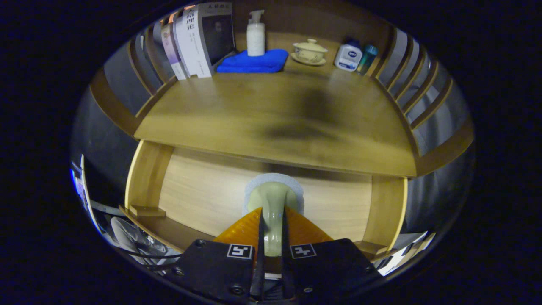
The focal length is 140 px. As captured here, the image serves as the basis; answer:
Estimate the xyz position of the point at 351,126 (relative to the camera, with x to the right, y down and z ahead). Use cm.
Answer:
(11.2, -4.7, 17.2)

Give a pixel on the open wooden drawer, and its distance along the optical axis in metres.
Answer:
[203,195], 0.227 metres

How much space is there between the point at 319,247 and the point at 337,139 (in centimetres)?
14.5

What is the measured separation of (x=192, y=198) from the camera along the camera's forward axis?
22.4 cm

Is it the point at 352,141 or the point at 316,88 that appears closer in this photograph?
the point at 352,141

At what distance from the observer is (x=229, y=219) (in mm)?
210

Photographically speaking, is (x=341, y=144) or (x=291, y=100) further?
(x=291, y=100)

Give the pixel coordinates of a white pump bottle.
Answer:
(256,34)

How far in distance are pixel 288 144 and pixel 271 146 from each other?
20 mm

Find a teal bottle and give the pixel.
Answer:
(366, 57)

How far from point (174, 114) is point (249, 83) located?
0.146 meters

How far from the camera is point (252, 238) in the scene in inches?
3.05

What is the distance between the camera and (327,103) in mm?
190

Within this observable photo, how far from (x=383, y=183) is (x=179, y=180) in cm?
41.9

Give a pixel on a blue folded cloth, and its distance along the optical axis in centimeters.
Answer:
(251, 61), 21.1 centimeters

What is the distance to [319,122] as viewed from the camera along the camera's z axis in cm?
17.2

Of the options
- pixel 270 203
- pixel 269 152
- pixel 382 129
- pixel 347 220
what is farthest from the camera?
pixel 347 220

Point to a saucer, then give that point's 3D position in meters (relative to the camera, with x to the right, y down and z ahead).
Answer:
(309, 61), at (0.079, -0.248, 0.234)

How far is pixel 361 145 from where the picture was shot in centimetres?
16.0

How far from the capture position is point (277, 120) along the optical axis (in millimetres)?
171

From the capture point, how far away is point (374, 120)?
0.183 meters

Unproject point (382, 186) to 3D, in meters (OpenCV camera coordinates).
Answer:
(0.209, 0.070, 0.197)

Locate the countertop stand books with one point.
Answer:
[192,40]
